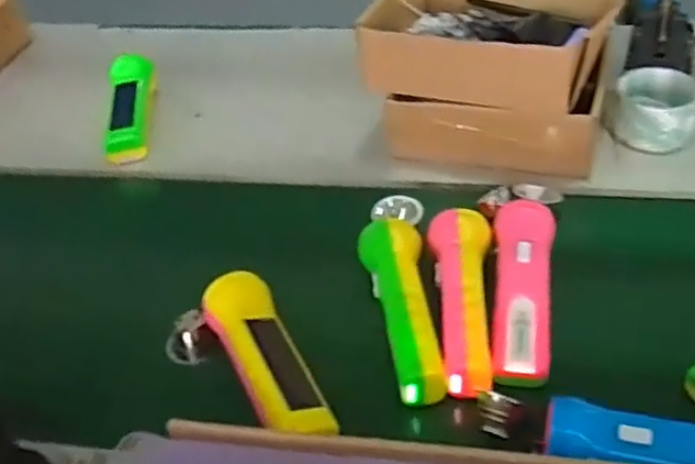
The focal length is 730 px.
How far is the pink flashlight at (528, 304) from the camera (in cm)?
57.1
